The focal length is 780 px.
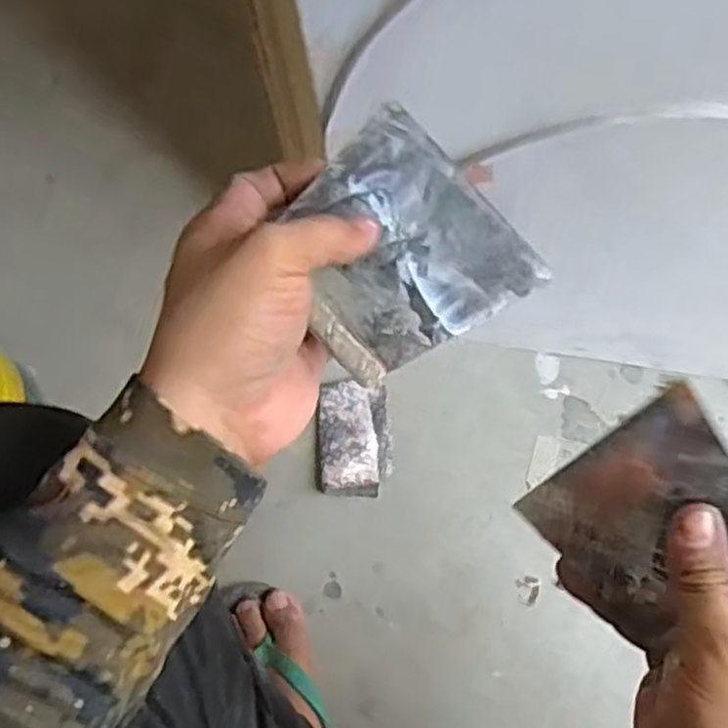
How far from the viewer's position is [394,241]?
35.3 cm

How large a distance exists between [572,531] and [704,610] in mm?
78

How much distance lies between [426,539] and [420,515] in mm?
24

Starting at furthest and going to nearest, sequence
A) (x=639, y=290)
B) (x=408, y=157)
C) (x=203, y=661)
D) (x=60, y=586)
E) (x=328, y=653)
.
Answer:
(x=328, y=653)
(x=639, y=290)
(x=203, y=661)
(x=408, y=157)
(x=60, y=586)

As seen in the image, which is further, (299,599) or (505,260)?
(299,599)

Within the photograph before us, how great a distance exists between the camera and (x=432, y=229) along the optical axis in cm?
35.5

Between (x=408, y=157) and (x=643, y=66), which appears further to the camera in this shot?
(x=643, y=66)

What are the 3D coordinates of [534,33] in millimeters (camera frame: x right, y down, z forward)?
(93, -178, 434)

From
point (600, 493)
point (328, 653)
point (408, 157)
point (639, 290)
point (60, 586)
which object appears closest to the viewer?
point (60, 586)

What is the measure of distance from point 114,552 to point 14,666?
5.0 centimetres

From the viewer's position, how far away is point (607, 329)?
72.0cm

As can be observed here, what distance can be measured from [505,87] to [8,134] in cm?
63.1

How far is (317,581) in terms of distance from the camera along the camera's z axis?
2.445 feet

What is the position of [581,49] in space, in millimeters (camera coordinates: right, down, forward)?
(120, -172, 437)

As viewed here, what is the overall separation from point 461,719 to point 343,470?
0.856 ft

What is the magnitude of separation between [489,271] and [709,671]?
0.187 meters

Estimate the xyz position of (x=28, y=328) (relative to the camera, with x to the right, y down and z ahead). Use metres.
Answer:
(-0.368, -0.036, 0.907)

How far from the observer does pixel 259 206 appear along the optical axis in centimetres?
36.3

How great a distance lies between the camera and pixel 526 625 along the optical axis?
0.706 m

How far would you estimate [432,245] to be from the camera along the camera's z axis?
352 mm

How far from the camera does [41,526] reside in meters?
0.291

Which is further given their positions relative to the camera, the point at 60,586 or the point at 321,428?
the point at 321,428

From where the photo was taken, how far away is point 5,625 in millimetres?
280
